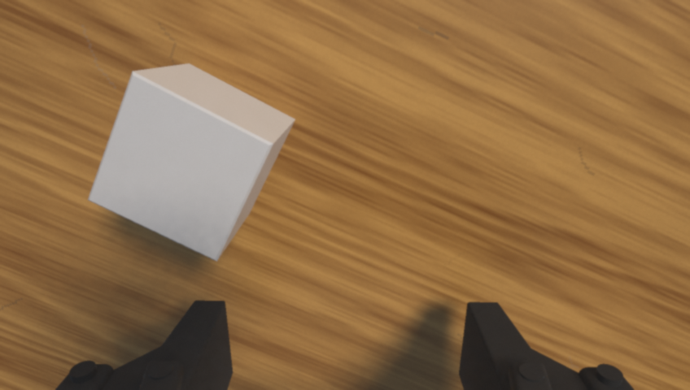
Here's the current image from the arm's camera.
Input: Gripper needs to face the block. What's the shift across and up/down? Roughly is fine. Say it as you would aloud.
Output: left: three centimetres, up: five centimetres
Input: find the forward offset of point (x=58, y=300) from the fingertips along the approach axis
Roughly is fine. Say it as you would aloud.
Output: two centimetres
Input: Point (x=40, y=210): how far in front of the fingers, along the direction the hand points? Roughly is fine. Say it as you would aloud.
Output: two centimetres
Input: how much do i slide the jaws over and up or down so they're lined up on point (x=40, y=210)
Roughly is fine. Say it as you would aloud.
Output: left: nine centimetres, up: three centimetres
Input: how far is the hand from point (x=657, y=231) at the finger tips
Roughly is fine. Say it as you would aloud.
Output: nine centimetres
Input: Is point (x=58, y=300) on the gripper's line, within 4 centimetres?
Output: no
